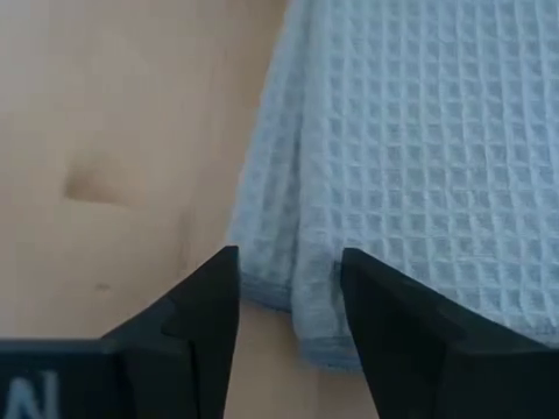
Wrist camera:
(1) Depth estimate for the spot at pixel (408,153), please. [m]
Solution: 0.132m.
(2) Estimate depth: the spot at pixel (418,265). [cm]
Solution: 11.9cm.
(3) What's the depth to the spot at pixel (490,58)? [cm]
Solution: 14.4cm.
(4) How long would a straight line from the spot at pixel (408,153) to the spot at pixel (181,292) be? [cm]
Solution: 9.1cm.
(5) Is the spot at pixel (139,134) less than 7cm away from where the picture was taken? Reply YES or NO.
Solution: NO.
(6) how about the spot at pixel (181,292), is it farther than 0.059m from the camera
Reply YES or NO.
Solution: YES.
